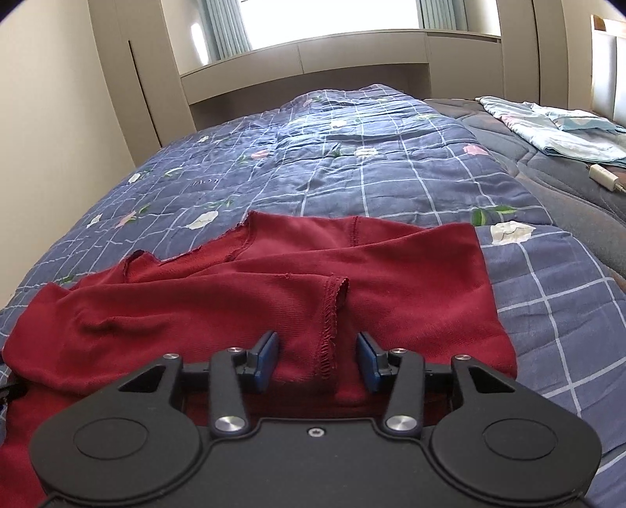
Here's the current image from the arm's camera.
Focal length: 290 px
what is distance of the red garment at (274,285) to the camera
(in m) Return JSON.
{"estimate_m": 0.193}
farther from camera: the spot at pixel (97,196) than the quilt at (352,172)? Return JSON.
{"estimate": true}
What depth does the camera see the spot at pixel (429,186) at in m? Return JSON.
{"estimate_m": 0.310}
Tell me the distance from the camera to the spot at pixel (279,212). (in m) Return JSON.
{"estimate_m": 0.326}
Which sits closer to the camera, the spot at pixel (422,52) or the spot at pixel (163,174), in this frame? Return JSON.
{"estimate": "spot at pixel (163,174)"}
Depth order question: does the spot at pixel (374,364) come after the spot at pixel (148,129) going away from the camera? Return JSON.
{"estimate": false}
